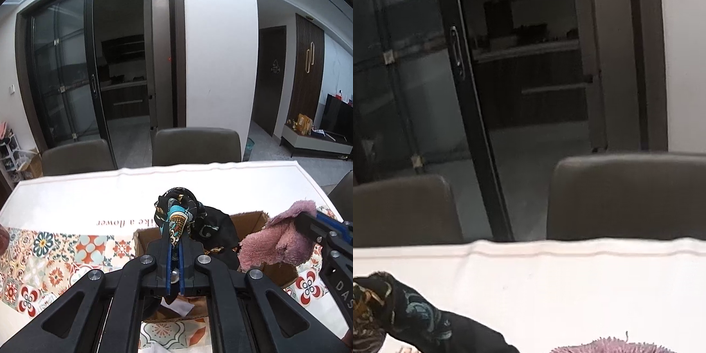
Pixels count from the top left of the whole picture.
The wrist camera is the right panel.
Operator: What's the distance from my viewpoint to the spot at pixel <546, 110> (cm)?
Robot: Approx. 355.4 cm
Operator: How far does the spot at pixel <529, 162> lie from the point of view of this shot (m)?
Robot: Approx. 2.944 m
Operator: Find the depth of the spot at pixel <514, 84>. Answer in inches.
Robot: Approx. 139.6 in
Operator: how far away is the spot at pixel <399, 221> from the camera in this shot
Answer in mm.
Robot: Approx. 797 mm
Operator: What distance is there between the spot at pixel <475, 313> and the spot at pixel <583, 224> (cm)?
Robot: Approx. 25.4 cm
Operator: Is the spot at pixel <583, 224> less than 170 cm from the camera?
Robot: Yes
